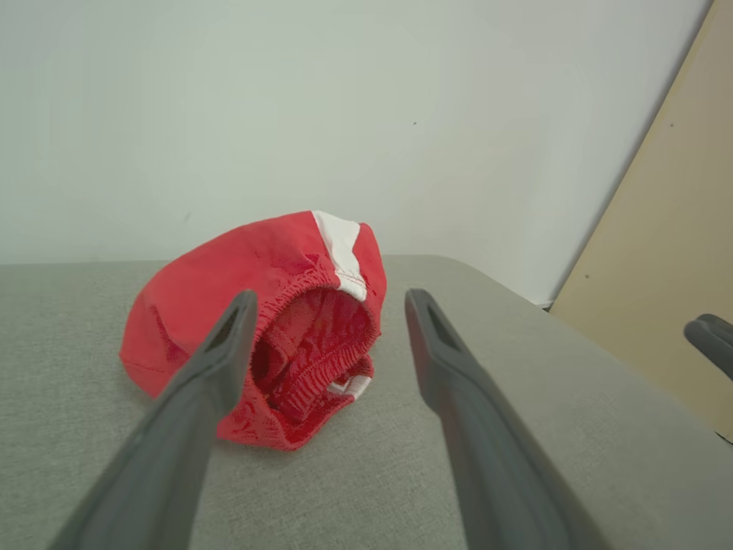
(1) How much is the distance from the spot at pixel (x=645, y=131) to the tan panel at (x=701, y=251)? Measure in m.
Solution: 0.441 m
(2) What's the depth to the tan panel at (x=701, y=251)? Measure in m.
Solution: 1.089 m
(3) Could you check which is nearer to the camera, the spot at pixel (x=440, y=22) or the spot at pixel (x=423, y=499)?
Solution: The spot at pixel (x=423, y=499)
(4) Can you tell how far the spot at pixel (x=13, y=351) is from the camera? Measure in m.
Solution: 0.220 m
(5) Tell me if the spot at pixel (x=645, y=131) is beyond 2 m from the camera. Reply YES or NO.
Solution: NO
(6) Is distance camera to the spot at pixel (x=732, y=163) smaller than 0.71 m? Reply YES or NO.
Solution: NO
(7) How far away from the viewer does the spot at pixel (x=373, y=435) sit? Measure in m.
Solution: 0.258 m
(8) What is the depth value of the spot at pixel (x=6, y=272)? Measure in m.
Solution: 0.301 m
